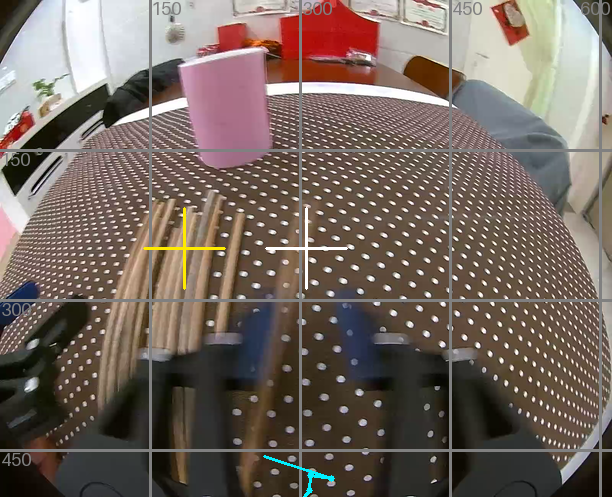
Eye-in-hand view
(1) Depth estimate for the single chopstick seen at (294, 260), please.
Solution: 146 millimeters
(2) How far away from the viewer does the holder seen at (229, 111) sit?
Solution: 176 millimeters
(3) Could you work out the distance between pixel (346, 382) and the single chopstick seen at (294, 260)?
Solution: 79 millimeters
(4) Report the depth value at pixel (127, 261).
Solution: 142 millimeters
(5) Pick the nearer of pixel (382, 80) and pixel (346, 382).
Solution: pixel (346, 382)
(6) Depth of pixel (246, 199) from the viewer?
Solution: 183 millimeters
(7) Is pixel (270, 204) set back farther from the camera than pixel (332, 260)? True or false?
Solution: true
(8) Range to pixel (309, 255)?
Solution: 149 millimeters
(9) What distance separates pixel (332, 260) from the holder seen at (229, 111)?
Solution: 151 millimeters
